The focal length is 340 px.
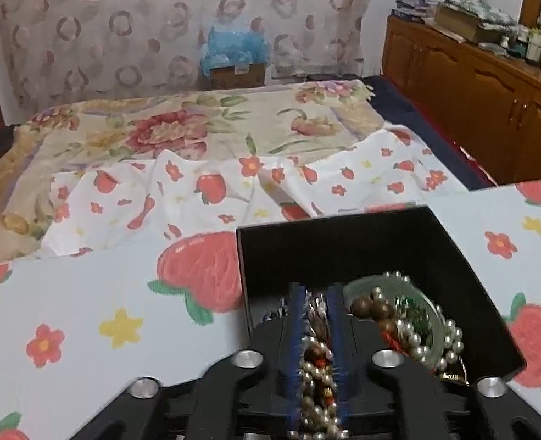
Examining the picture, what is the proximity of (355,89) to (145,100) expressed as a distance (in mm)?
813

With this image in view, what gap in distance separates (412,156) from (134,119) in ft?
2.93

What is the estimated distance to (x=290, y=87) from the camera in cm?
121.7

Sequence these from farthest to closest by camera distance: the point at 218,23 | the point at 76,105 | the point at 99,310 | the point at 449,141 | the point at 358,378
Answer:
the point at 218,23
the point at 76,105
the point at 449,141
the point at 99,310
the point at 358,378

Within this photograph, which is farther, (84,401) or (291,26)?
(291,26)

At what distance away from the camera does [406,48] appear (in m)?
1.73

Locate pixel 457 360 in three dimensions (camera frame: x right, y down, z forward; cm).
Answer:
(10.9, 8.6, 16.7)

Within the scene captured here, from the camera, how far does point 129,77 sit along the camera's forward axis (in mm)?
1710

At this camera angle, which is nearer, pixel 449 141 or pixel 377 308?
pixel 377 308

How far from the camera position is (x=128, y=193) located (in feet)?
2.42

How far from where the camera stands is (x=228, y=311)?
0.22 meters

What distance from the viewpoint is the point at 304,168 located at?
0.77 metres

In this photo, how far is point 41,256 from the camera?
51.4cm

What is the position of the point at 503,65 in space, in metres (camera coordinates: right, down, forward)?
(0.977, -0.669, 1.077)

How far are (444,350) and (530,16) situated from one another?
1966 millimetres

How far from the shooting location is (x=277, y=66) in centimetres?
187.5

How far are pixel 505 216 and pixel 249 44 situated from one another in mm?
1766

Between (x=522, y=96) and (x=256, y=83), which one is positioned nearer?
(x=522, y=96)

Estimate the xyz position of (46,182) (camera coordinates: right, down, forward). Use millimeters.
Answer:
(-595, -92, 746)

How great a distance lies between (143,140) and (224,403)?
3.355 feet

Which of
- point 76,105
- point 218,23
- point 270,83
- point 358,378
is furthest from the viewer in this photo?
point 270,83

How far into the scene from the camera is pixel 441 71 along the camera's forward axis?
147.8 centimetres

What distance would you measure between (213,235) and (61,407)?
17.7 cm
